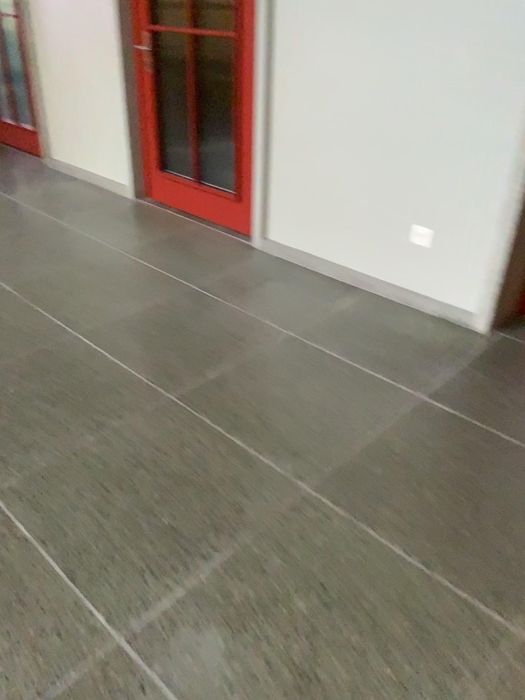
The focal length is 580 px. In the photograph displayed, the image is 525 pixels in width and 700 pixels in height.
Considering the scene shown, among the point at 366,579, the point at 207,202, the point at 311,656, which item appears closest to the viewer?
the point at 311,656

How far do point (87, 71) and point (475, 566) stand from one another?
4.09 m

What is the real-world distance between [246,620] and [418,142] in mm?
2089

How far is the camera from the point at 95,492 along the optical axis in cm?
177

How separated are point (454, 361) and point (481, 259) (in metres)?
0.48

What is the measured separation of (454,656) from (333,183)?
7.41ft

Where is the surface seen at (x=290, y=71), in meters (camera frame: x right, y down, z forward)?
(0.14, -1.37, 2.93)

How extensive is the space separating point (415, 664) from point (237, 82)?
299 centimetres

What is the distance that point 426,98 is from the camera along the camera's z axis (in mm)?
2482

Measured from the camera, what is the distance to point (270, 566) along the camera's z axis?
1559 millimetres

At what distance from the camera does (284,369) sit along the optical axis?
7.79 ft

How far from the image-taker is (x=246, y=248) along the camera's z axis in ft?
11.5

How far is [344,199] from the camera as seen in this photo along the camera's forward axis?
298cm

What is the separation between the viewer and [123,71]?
3.88 m

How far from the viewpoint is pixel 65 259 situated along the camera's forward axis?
3297mm

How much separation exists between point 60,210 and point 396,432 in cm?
299

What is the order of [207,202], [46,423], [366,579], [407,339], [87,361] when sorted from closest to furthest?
[366,579]
[46,423]
[87,361]
[407,339]
[207,202]

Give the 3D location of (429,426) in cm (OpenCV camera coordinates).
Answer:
(60, 30, 208)

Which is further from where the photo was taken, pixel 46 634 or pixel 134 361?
pixel 134 361

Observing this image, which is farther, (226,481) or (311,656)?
(226,481)

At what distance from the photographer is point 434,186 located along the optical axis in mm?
2598

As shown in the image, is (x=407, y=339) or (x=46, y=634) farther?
(x=407, y=339)

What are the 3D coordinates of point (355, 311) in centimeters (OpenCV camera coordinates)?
(46, -15, 284)
